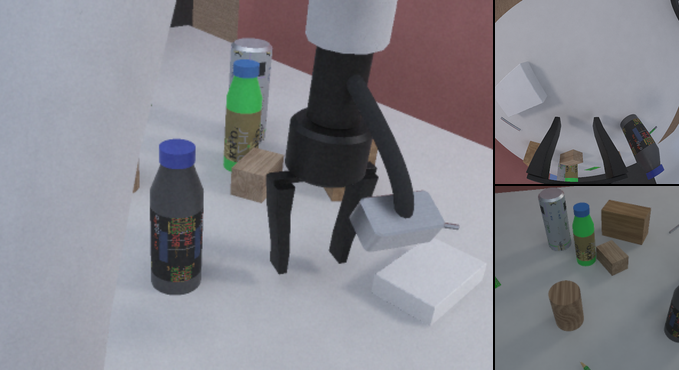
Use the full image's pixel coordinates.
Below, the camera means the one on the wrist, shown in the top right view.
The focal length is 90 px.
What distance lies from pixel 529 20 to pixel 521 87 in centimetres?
9.7

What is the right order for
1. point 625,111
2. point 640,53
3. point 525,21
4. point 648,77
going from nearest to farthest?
point 525,21
point 640,53
point 648,77
point 625,111

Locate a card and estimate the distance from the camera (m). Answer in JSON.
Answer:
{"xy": [592, 168], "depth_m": 0.343}

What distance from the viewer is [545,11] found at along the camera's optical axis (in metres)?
0.07

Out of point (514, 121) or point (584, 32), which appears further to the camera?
point (514, 121)

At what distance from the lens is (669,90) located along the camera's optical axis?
0.521ft

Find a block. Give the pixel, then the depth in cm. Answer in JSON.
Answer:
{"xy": [571, 157], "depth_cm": 18.6}

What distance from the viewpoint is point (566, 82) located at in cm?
12.0

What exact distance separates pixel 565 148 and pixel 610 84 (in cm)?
20.9

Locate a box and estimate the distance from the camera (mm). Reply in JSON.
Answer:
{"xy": [519, 91], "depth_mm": 94}

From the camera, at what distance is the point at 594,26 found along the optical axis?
0.09 m

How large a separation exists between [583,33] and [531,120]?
18.3cm

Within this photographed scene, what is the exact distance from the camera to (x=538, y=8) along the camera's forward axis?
65mm

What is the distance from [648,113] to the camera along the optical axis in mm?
180

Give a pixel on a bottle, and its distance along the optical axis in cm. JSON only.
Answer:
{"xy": [642, 146], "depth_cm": 10.2}

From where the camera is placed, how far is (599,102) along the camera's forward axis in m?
0.14

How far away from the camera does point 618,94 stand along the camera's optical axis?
0.14 m

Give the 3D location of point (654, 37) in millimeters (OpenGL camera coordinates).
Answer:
(124, 94, -100)

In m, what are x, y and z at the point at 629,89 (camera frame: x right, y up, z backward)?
(0.074, 0.004, -0.138)

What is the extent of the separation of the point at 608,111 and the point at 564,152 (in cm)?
19.4
